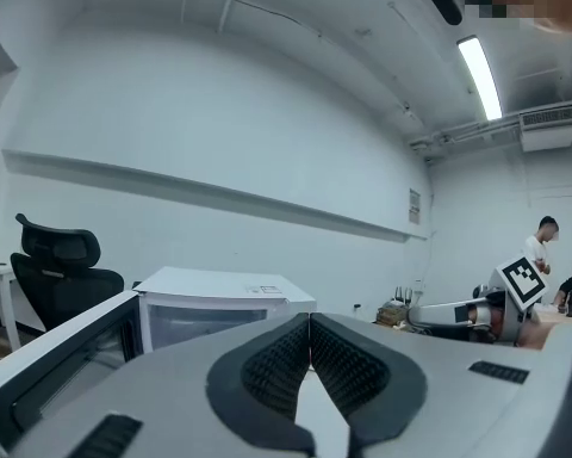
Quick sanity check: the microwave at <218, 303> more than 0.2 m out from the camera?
Yes.

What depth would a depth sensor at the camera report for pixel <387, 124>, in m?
2.2

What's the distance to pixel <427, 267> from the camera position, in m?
2.7

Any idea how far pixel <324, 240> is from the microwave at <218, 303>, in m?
1.6

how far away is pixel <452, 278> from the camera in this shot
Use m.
2.3

